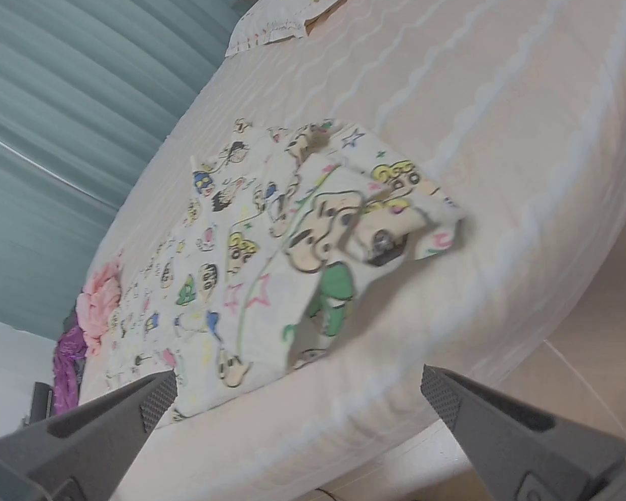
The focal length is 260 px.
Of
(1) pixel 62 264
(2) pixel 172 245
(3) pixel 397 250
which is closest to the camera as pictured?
(3) pixel 397 250

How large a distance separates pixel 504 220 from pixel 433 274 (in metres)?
0.055

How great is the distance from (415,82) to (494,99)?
0.083 metres

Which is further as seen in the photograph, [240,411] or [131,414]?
[240,411]

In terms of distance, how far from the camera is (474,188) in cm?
15.1

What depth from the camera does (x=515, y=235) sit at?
0.439 ft

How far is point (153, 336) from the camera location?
0.327 m

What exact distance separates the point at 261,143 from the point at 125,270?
1.834 feet

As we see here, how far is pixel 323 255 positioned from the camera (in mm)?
141

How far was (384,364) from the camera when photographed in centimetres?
15.0

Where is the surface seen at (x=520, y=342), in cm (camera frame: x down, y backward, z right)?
(5.8, -13.9, 13.3)

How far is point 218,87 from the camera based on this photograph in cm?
81.2

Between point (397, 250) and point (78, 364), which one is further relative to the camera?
point (78, 364)

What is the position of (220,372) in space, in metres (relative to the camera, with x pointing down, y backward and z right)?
(0.103, -0.200, -0.076)

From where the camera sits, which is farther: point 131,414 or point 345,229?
point 345,229

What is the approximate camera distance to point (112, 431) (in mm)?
47

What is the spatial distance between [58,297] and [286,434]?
246.2cm

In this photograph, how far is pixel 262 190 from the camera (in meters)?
0.280

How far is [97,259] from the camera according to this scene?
1164mm

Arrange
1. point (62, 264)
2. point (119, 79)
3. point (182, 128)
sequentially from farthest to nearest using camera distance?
point (62, 264) → point (119, 79) → point (182, 128)

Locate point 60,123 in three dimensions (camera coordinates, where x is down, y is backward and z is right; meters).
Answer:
(-0.749, -1.031, -1.476)

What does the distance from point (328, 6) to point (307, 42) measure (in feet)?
0.401

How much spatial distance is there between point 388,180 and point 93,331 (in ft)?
2.425
